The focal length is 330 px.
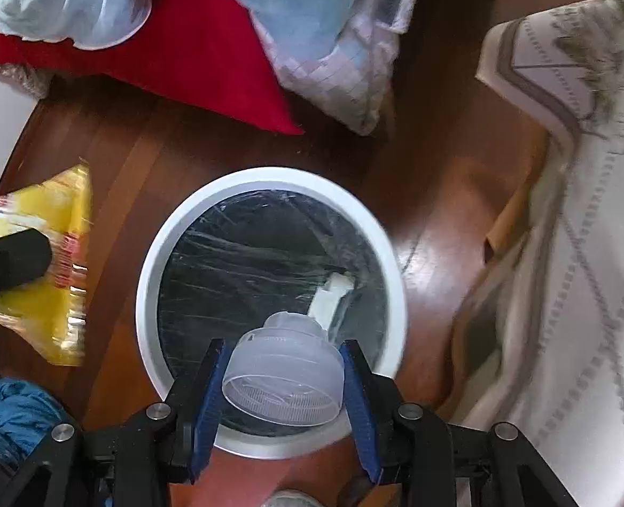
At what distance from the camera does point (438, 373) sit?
1.498ft

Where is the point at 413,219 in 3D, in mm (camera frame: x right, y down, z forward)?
(165, -56, 518)

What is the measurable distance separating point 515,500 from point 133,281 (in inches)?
29.56

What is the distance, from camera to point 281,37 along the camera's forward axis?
9.07 inches

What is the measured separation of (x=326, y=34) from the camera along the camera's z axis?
0.20m

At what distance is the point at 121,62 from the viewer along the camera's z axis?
0.50m

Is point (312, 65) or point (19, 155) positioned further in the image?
point (19, 155)

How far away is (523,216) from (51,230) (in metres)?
0.42

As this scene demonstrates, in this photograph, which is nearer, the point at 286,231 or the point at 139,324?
the point at 139,324

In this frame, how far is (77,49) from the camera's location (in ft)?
1.62

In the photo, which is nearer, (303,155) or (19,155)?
(303,155)

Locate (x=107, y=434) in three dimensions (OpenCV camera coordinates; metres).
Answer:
(-0.051, 0.046, 0.063)

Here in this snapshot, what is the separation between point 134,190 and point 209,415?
0.78 m

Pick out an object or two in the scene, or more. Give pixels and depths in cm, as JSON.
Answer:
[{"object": "dark liner", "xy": [270, 233], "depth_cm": 36.4}]

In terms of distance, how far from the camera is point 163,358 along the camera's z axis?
0.29 metres

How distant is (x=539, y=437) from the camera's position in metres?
0.09

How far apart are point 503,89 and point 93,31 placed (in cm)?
49.6

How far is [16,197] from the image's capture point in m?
0.10
